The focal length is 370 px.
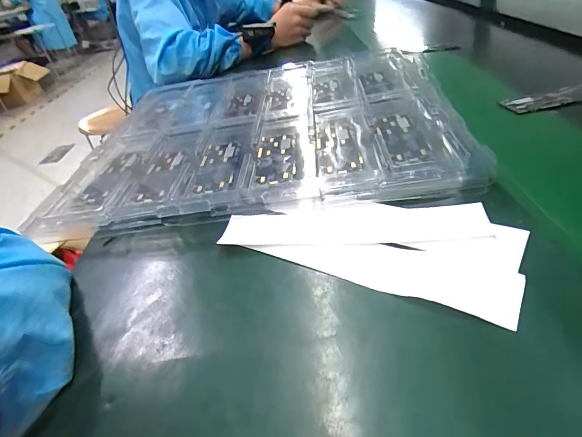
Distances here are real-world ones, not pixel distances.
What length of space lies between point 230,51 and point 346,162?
0.55 m

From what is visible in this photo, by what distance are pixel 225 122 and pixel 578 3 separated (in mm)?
873

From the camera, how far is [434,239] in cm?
28.3

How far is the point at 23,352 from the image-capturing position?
21.0cm

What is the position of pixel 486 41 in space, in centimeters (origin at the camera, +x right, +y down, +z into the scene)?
(42.5, -38.7, 80.7)

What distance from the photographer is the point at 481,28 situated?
2.647 feet

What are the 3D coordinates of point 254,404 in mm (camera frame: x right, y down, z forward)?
(-20, 102, 202)

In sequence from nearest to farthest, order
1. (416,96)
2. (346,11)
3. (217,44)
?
1. (416,96)
2. (217,44)
3. (346,11)

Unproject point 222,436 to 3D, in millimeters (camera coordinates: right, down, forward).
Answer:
(-36, 115, 195)

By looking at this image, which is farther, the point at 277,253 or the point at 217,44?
the point at 217,44

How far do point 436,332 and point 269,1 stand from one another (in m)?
1.25

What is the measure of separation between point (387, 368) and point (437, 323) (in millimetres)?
44

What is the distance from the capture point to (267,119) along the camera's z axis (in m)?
0.49

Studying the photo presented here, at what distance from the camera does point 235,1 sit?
1299 mm

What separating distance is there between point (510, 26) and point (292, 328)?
0.87 m

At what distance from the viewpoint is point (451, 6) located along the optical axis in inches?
39.11

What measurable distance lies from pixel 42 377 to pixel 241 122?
0.36 m

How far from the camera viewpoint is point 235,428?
0.20 m

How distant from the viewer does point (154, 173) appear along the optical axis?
1.432 feet

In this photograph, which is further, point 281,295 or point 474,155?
point 474,155

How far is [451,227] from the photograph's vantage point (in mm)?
287

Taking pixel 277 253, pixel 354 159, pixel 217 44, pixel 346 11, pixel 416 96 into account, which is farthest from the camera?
pixel 346 11
